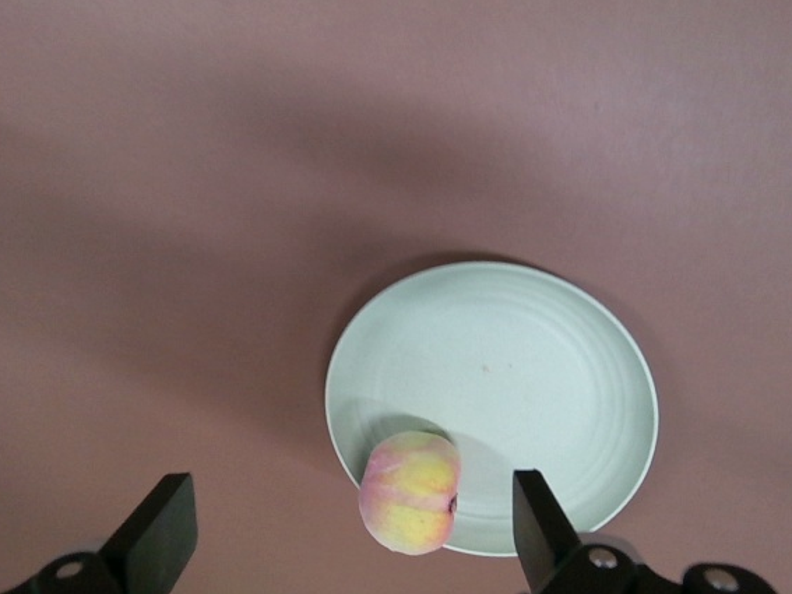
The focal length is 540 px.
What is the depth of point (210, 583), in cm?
49.9
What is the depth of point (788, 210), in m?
0.31
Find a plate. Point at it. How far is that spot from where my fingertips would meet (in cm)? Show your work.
Where the fingertips would meet: at (354, 481), depth ≈ 16.4 cm
Plate: at (493, 355), depth ≈ 37.3 cm
Ahead = object depth − fingertip depth = 37.3 − 16.4 = 20.9 cm
Right of the fingertips ≈ 8.2 cm
Down from the fingertips ≈ -1.1 cm
Distance = √(ahead² + right² + down²) = √(20.9² + 8.2² + (-1.1)²) = 22.5 cm
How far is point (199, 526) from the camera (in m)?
0.48
